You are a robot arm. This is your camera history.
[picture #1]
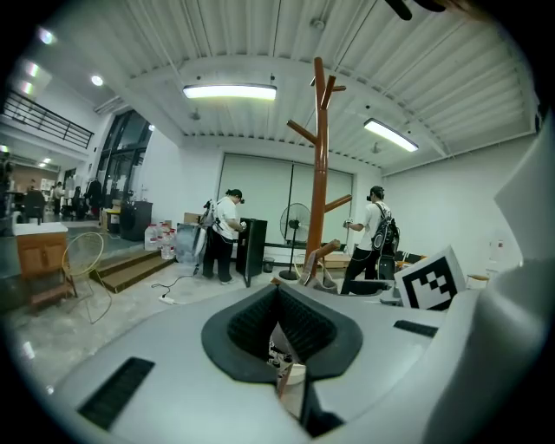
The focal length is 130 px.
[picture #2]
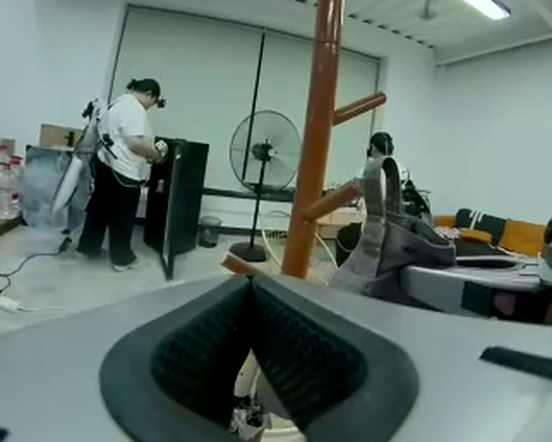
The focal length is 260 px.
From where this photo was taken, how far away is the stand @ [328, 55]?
It's roughly 0.26 metres from the lens.

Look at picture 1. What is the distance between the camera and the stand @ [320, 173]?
I'd say 0.31 metres.

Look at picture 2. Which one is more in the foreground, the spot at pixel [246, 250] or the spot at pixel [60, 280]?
The spot at pixel [60, 280] is in front.

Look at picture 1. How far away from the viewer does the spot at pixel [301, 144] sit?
About 3.73 metres.

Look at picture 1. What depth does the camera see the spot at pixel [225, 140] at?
Its depth is about 3.53 metres.

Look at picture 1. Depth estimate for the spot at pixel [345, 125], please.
I'd estimate 2.50 metres.

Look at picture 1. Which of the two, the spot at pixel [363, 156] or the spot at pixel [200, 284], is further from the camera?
The spot at pixel [363, 156] lies farther out.

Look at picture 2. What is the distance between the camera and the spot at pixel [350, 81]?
Looks like 3.88 metres.

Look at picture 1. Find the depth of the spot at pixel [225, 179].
About 3.79 metres from the camera.

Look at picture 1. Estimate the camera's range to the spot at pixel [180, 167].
Looks like 3.39 metres.

